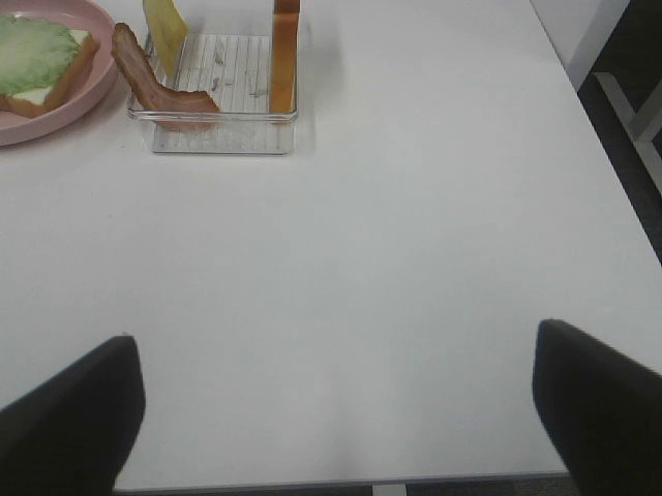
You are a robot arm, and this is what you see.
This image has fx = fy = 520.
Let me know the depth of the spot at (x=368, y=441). Depth: 0.32 m.
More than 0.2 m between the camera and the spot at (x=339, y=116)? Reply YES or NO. YES.
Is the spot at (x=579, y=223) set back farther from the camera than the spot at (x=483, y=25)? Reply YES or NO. NO.
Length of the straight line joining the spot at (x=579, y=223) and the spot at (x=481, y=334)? About 0.14 m, straight-line.
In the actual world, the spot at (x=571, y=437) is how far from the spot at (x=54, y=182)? Roughly 0.42 m.
